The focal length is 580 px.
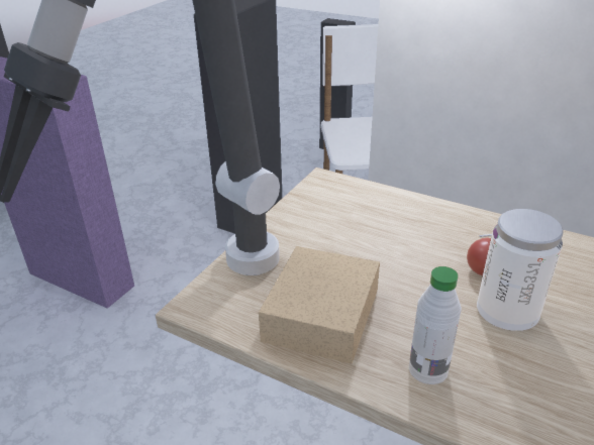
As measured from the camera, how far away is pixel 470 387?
2.389 feet

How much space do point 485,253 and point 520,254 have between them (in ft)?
0.47

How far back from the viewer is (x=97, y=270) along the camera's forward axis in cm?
210.0

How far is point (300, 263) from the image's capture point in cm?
85.1

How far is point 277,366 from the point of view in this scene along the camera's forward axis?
0.76m

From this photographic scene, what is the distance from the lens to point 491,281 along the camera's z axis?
78.7cm

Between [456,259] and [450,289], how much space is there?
299 mm

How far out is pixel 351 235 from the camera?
3.300 ft

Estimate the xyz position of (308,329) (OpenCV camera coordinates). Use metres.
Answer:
(0.015, 0.140, 0.753)

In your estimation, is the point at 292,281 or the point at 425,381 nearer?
the point at 425,381

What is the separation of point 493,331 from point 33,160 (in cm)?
166.1

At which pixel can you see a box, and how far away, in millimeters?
[320, 304], 777 millimeters

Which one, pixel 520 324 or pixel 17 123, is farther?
pixel 520 324

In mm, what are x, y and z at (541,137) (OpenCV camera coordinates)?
(532, -184, 1275)

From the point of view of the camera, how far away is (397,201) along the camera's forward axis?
3.596 ft

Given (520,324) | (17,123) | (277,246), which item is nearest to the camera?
(17,123)

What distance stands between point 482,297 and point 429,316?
0.584 ft

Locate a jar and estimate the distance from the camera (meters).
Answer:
[519, 268], 0.746 meters

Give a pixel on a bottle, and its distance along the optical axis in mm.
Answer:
(435, 328), 680 mm

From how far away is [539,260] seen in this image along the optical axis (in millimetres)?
734
